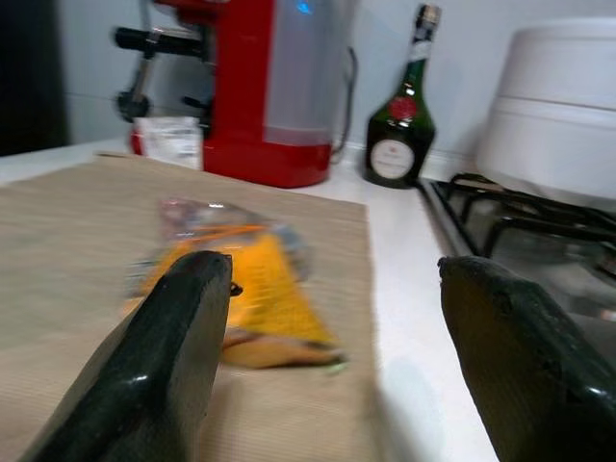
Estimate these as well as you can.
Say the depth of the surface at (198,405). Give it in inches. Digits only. 2.9
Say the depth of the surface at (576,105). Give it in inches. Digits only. 14.8
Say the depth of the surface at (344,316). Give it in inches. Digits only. 8.5
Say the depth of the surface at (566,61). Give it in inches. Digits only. 14.8
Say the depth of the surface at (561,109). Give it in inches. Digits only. 15.1
